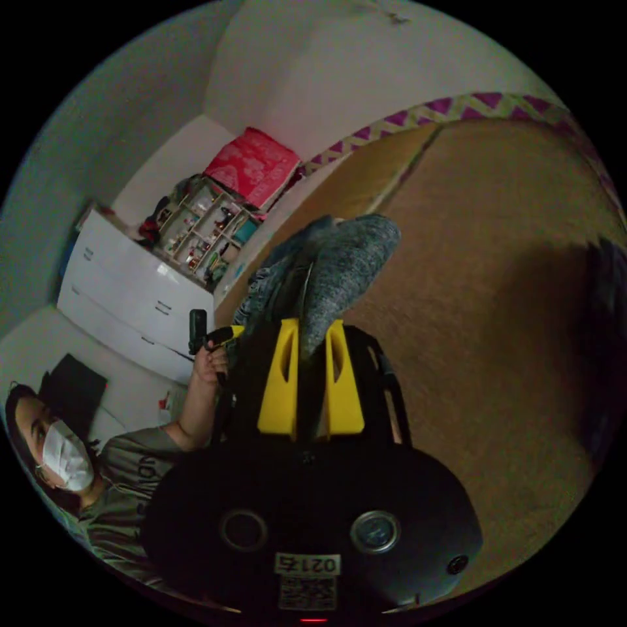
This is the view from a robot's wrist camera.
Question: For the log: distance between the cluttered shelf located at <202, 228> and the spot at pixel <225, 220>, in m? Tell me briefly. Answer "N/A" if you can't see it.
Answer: Around 0.49 m, point to point.

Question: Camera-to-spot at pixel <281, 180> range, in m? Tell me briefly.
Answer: 2.72 m, roughly.

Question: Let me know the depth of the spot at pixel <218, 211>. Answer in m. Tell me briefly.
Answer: Estimated at 2.97 m.

